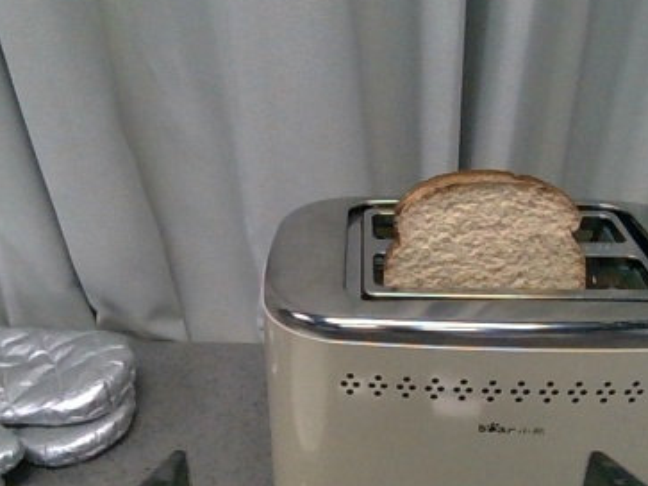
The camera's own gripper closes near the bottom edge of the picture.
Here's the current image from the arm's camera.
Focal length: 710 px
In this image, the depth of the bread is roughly 354 mm.
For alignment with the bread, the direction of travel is right.
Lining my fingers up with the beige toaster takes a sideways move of 86 mm right.
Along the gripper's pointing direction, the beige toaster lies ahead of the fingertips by 195 mm.
